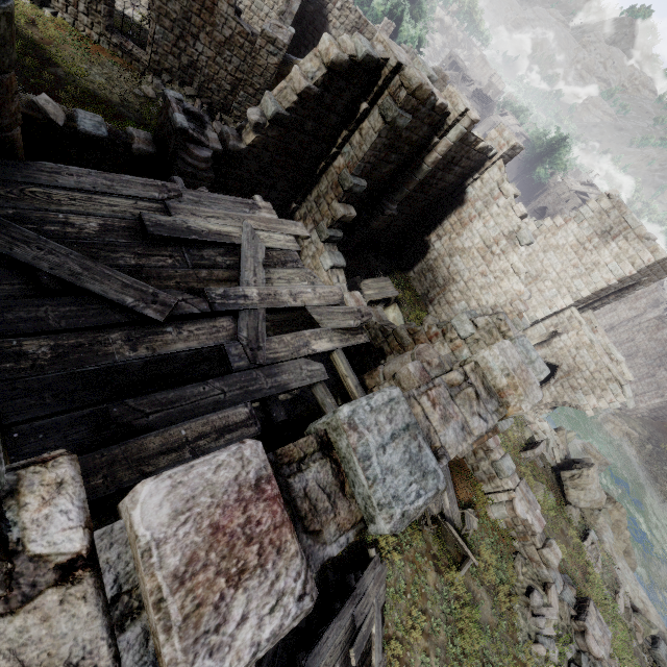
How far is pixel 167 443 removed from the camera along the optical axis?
3.07 meters

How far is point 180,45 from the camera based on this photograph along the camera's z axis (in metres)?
15.8

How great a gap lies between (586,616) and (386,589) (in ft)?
28.0

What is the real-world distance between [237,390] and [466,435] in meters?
2.44

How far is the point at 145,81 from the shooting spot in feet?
53.2

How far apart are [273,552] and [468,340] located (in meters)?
8.90

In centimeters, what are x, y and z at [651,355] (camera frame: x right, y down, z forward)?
(3583, 252, 3753)

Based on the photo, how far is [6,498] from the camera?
1.17 m

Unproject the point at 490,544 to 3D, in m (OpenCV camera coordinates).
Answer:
(5.98, 8.05, 12.72)

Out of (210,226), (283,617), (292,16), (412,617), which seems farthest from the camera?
(292,16)

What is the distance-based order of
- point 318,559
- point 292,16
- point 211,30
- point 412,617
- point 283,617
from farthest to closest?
point 292,16 → point 211,30 → point 412,617 → point 318,559 → point 283,617

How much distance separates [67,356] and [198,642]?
2849 millimetres

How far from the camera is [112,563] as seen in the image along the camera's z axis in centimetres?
127

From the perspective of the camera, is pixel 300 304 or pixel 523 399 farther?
pixel 300 304

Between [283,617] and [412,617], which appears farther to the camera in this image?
[412,617]

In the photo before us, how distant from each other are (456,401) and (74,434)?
333 centimetres

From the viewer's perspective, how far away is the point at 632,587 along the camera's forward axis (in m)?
17.5

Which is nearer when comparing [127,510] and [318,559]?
[127,510]

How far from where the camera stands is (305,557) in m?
1.69

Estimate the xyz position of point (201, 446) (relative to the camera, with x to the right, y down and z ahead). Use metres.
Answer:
(-1.27, 1.09, 3.21)

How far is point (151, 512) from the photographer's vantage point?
127cm

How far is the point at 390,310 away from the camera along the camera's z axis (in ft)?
56.9

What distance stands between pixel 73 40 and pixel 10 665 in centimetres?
2240
